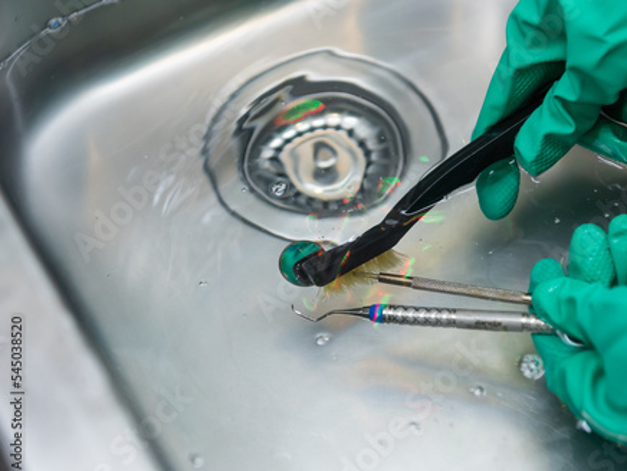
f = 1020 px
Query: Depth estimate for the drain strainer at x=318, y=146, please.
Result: 0.488 m
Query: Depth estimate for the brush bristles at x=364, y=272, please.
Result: 0.433 m
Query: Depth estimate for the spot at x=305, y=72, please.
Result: 0.508 m
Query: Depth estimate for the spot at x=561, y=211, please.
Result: 0.462 m
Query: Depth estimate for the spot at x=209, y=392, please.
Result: 0.424 m
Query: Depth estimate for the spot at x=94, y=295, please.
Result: 0.445 m
